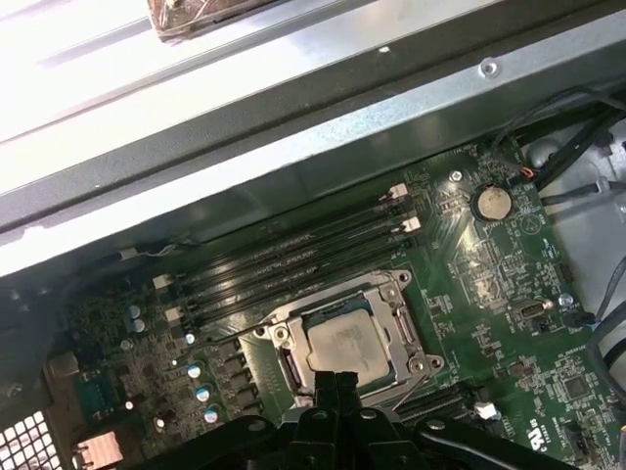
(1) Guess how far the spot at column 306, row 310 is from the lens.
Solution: 0.235 meters or so.
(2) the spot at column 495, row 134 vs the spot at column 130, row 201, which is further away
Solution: The farther one is the spot at column 495, row 134.
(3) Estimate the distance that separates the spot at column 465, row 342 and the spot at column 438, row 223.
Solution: It comes to 0.074 meters.
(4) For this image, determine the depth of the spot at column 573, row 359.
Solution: Roughly 0.234 meters.
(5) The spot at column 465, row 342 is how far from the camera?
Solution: About 0.236 meters from the camera.
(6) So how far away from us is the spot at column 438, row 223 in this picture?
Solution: About 0.238 meters.
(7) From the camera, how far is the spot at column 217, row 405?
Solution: Estimated at 0.237 meters.
